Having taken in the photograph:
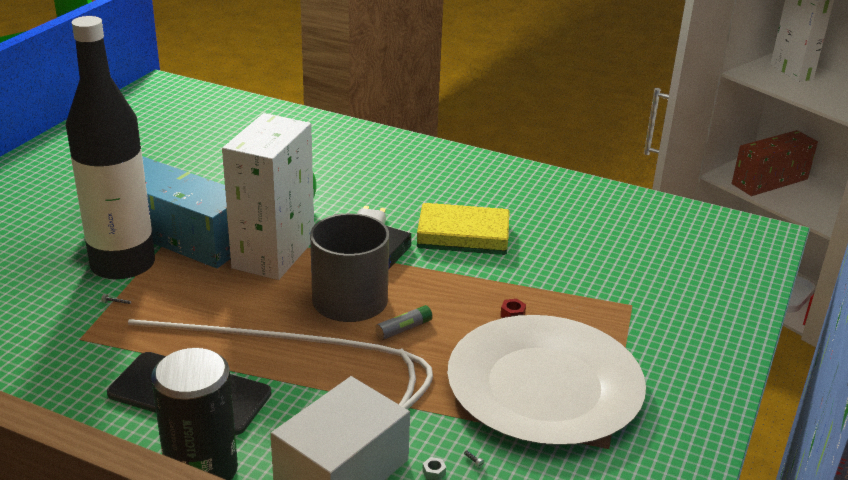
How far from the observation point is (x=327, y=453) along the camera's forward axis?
2.926ft

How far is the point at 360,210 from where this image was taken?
1315mm

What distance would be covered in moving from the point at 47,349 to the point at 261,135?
0.327 meters

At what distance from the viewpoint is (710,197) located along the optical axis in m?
2.305

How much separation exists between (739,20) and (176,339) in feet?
4.634

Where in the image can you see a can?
(196, 411)

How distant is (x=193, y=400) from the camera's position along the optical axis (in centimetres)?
86.5

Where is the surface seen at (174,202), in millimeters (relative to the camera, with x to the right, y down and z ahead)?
(-294, -44, 1216)

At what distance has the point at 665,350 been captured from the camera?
3.702ft

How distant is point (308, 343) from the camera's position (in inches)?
43.97

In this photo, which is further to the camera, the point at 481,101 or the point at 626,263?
the point at 481,101

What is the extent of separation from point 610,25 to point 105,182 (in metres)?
2.807

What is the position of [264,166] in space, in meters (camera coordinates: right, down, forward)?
(-0.175, -0.081, 1.135)

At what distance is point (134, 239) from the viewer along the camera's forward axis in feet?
3.896

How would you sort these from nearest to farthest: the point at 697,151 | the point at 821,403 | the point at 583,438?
the point at 821,403 → the point at 583,438 → the point at 697,151

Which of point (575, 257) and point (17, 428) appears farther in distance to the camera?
point (575, 257)

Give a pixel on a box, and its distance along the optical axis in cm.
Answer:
(343,437), 90.9 cm

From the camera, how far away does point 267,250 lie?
1196 mm

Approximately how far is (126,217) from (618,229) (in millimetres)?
613
